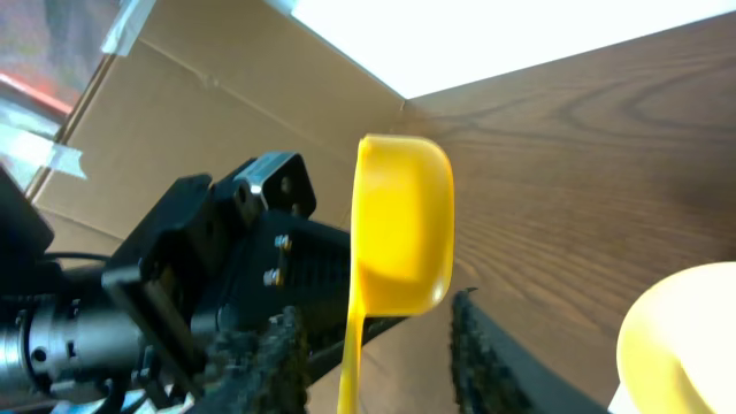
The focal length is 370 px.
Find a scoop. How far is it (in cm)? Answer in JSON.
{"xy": [403, 223], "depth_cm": 10.9}
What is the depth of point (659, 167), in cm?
36.1
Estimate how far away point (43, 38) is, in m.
0.705
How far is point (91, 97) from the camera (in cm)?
74.6
